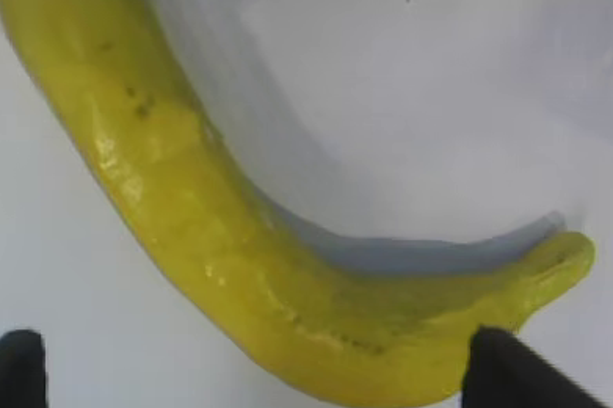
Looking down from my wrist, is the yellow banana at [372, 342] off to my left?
No
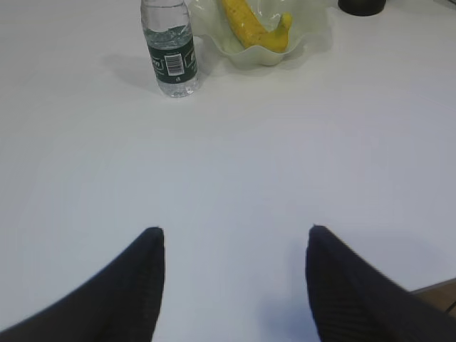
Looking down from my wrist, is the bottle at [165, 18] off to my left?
Yes
